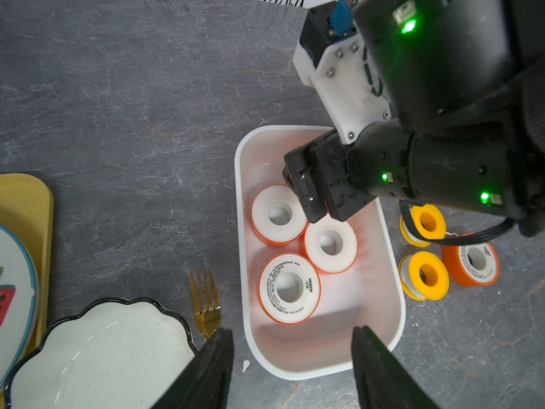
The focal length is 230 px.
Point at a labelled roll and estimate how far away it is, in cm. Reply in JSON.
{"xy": [288, 286], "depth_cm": 25.7}
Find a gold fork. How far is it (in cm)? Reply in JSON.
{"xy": [206, 311], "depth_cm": 24.9}
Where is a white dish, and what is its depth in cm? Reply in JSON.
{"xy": [111, 357], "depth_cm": 21.6}
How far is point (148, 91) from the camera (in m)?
0.328
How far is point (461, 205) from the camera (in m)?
0.123
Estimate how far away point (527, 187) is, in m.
0.098
